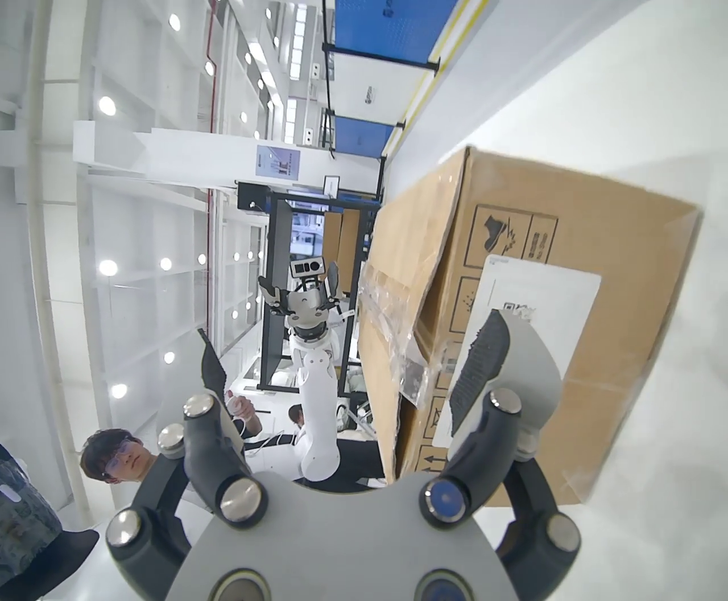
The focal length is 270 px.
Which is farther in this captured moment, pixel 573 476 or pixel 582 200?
pixel 573 476

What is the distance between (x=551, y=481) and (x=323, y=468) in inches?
23.12

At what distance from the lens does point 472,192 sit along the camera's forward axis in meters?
0.144

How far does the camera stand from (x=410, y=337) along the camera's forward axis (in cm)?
18.4

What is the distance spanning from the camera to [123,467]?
0.941 m

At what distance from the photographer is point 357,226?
100.5 cm

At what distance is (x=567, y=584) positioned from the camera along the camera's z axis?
8.69 inches

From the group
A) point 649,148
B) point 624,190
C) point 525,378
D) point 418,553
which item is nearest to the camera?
point 418,553

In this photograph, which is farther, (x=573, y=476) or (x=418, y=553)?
(x=573, y=476)

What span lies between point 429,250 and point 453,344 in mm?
60

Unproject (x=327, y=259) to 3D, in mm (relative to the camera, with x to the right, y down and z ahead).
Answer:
(-127, -161, 1031)

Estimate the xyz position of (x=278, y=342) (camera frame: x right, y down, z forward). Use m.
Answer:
(-0.342, 0.164, 1.145)

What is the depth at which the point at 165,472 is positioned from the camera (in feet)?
0.231

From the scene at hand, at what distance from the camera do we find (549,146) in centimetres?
30.0

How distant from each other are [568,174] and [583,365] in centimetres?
12.0

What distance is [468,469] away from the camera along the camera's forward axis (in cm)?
6.2

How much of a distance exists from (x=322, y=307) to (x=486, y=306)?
0.322 metres

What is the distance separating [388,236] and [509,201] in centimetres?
18.0

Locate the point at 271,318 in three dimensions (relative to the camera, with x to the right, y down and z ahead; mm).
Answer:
(-333, 61, 1025)

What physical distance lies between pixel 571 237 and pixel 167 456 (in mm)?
207

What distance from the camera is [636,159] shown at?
0.197 meters

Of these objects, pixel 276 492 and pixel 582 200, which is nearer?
pixel 276 492

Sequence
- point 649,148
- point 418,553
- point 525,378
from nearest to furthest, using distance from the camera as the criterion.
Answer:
1. point 418,553
2. point 525,378
3. point 649,148
